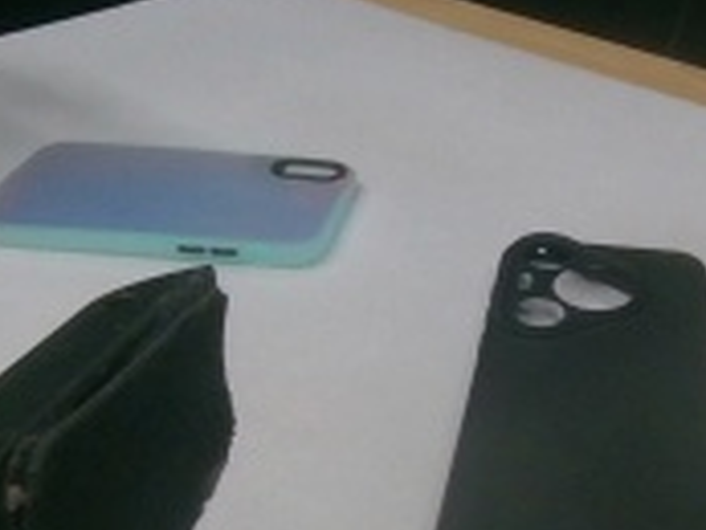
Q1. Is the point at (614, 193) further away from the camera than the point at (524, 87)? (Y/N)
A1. N

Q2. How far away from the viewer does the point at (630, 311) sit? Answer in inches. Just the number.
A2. 11.4

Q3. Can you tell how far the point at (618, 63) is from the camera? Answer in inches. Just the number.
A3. 21.8

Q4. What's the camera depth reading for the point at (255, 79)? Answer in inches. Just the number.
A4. 20.3

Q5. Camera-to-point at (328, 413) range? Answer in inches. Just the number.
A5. 11.0

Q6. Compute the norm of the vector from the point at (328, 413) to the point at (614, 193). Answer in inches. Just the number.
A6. 6.9

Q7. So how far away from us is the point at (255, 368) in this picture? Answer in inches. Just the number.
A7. 11.8

